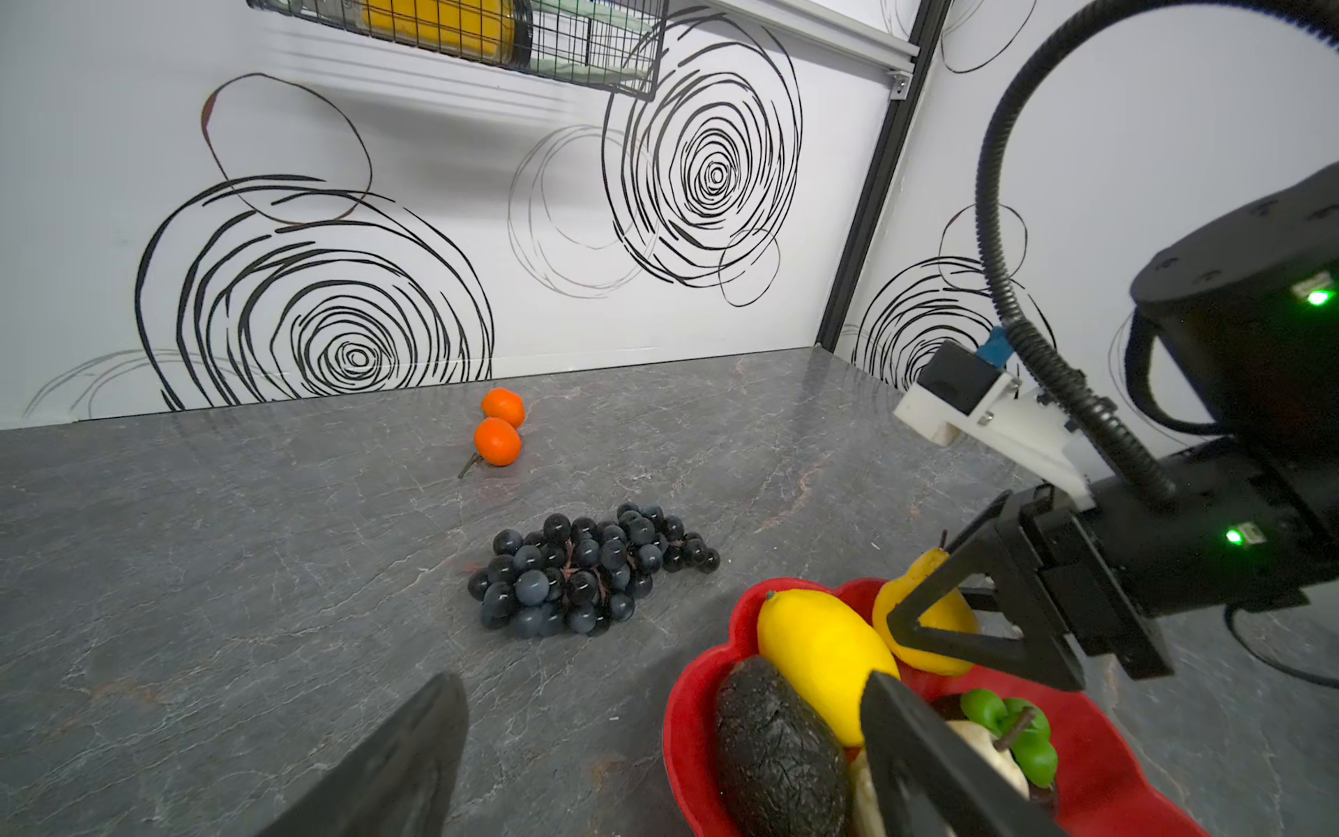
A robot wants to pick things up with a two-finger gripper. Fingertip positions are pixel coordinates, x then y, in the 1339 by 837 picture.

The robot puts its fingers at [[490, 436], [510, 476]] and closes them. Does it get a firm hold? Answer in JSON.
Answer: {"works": true}

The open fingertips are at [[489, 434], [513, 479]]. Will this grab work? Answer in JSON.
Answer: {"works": true}

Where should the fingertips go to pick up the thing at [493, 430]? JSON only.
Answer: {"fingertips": [[471, 467], [524, 446]]}

